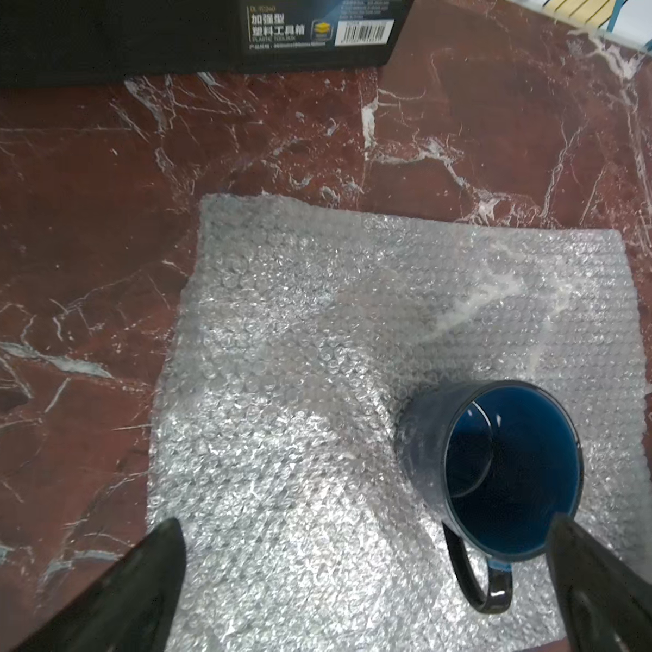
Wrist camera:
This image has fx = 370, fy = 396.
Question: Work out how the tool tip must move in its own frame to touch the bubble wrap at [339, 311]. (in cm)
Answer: It's 2 centimeters to the left, 3 centimeters down and 19 centimeters forward in the gripper's frame.

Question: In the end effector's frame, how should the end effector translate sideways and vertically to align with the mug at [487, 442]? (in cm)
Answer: Aligning the claw with the mug at [487, 442] in the end effector's frame takes 10 centimeters to the right and 12 centimeters down.

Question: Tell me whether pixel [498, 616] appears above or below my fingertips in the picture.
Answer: In the picture, pixel [498, 616] is below the fingertips.

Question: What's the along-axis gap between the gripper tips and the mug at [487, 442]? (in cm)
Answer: Still 15 centimeters.

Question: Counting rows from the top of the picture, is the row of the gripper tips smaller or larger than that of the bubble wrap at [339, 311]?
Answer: The row number is larger for the gripper tips.

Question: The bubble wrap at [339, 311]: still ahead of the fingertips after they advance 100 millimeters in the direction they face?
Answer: yes

